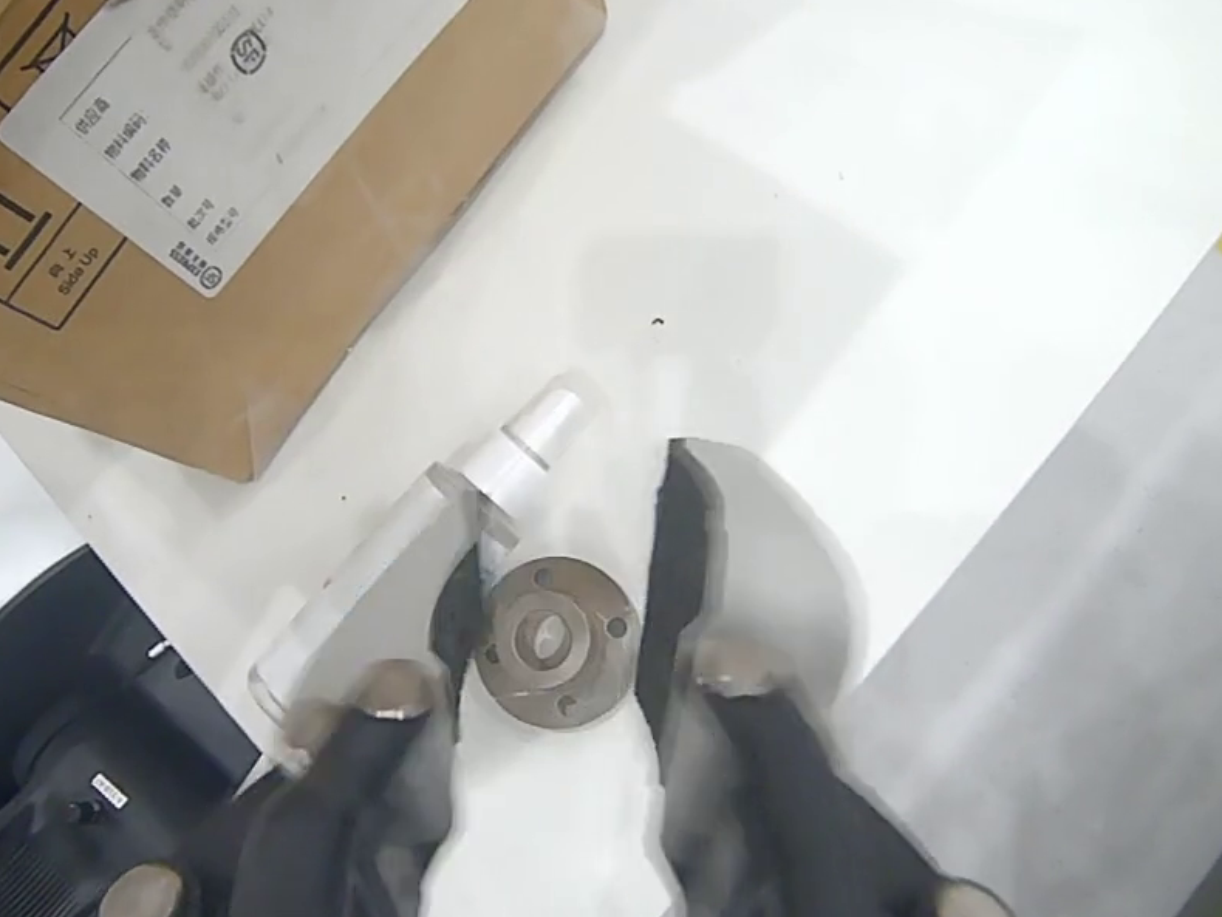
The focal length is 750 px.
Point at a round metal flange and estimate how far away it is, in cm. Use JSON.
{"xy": [559, 656], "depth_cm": 23.7}
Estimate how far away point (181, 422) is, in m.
0.245
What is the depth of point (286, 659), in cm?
22.9
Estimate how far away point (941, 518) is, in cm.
22.8
